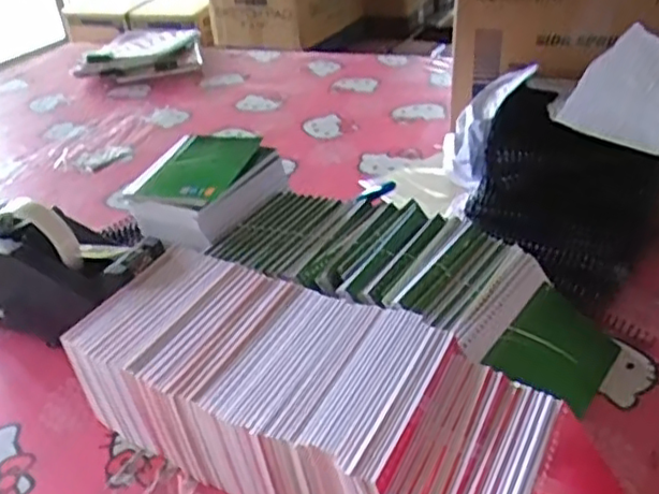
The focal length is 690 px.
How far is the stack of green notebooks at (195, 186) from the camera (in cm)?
65.0
